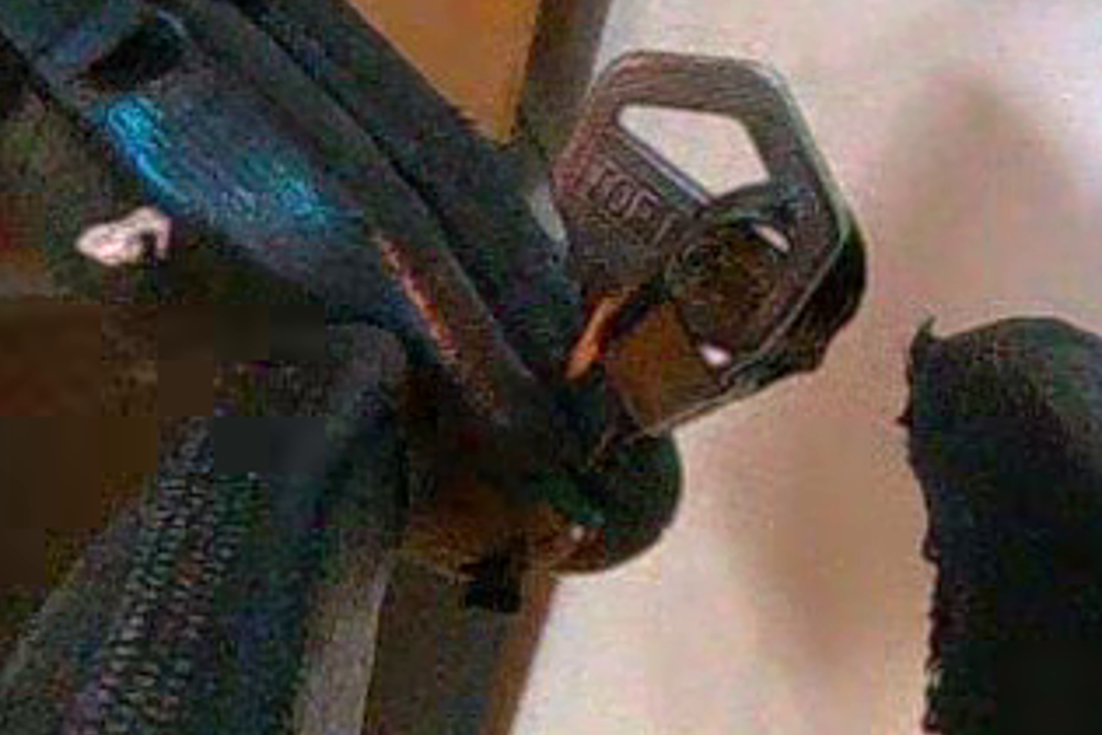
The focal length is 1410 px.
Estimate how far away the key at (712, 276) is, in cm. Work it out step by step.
Real span ≈ 2.4 cm
Edges: (699, 57), (721, 402)
Apparent span = √((721 − 699)² + (402 − 57)²) = 346 px
Depth = focal length × real span ÷ apparent span = 1410 × 2.4 ÷ 346 = 9.8 cm
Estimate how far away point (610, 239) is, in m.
0.102
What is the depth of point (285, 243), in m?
0.102
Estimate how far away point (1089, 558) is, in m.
0.076
